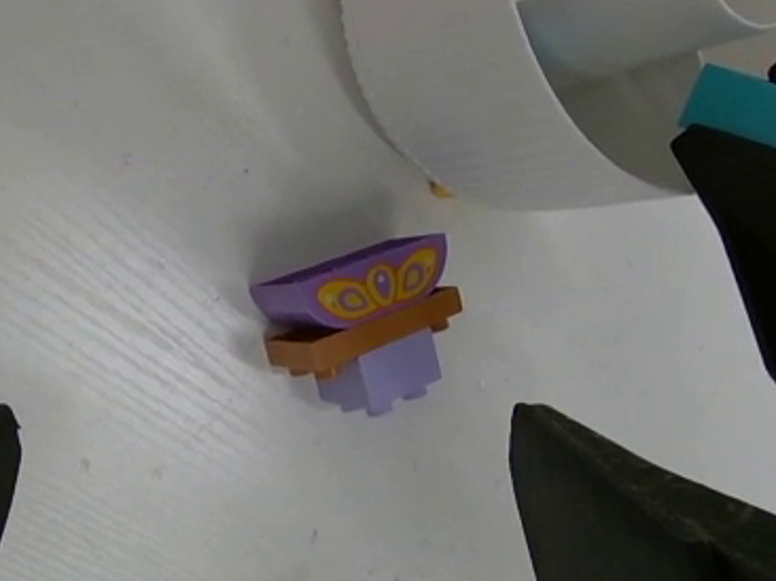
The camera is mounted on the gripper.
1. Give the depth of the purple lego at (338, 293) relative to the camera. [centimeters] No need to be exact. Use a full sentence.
Relative to the camera, the purple lego at (338, 293) sits at a depth of 27 centimeters.
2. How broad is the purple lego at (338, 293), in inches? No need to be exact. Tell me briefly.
The purple lego at (338, 293) has a width of 1 inch.
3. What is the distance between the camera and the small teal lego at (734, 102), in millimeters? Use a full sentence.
The estimated depth of the small teal lego at (734, 102) from the camera is 237 millimeters.
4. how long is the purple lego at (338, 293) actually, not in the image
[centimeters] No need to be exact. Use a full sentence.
The true length of the purple lego at (338, 293), not its pixel size, is 6 centimeters.
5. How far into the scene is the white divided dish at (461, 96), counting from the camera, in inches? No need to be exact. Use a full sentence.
From the lens, the white divided dish at (461, 96) is about 10 inches away.
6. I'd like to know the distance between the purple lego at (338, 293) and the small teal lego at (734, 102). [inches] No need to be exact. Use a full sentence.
The estimated distance from the small teal lego at (734, 102) to the purple lego at (338, 293) is 5 inches.
